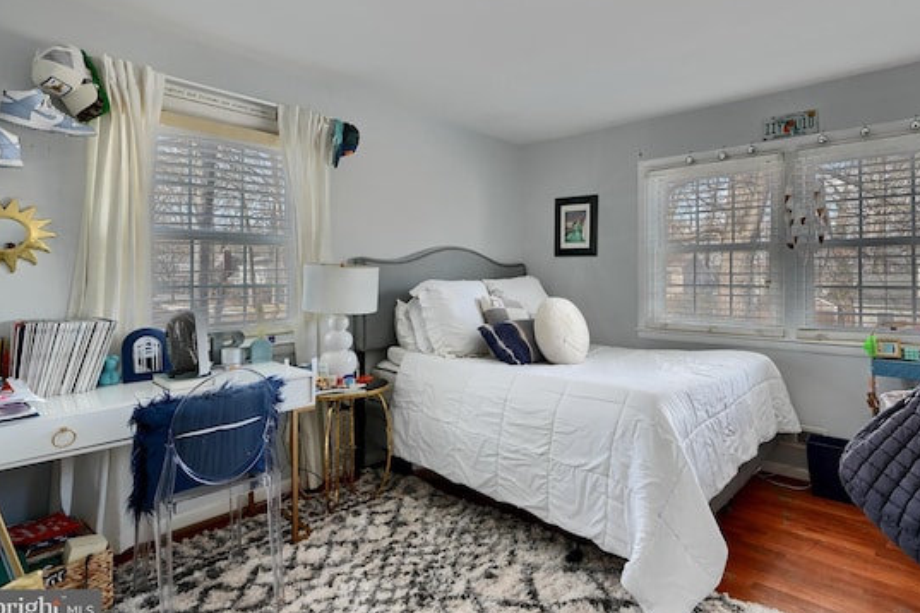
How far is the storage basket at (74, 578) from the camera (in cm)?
181.1
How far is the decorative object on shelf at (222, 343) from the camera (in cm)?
252.9
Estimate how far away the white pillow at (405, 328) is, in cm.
315.8
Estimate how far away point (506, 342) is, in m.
2.852
